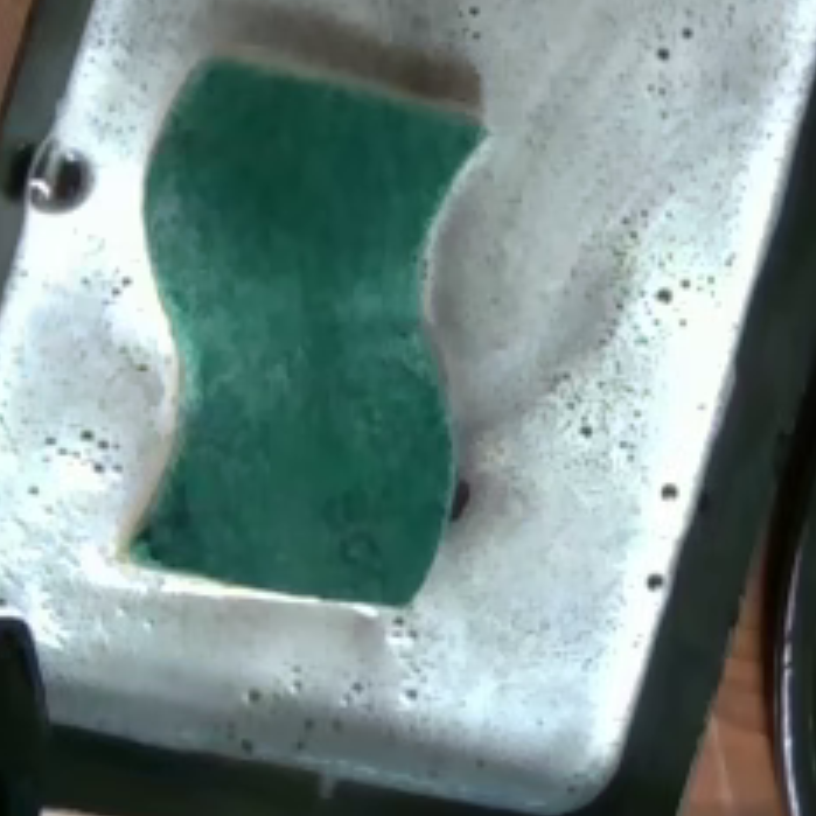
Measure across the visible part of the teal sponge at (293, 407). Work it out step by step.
Actual size ≈ 11.4 cm
Edges: (279, 590), (320, 80)
Size in the image = sqrt((320 - 279)^2 + (590 - 80)^2) = 512 px
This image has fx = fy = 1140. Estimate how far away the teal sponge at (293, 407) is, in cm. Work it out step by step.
Depth = focal length * actual size / size in the image = 1140 * 11.4 / 512 = 25.4 cm
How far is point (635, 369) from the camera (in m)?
0.29
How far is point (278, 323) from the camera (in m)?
0.25
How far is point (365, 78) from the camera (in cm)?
27.2
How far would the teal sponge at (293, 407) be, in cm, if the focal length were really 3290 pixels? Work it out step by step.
Depth = focal length * actual size / size in the image = 3290 * 11.4 / 512 = 73.3 cm
